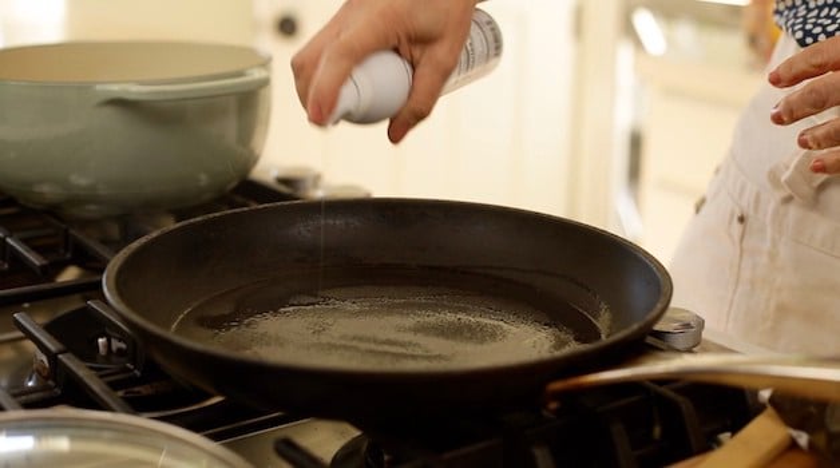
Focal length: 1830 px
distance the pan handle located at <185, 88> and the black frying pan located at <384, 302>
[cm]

Roughly 24.9 centimeters.

